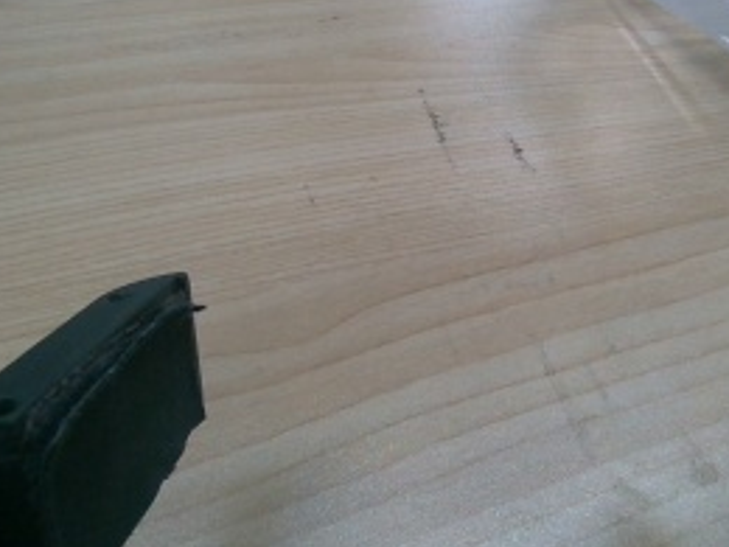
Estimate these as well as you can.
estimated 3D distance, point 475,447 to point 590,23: 250 mm
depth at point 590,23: 313 mm
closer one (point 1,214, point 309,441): point 309,441
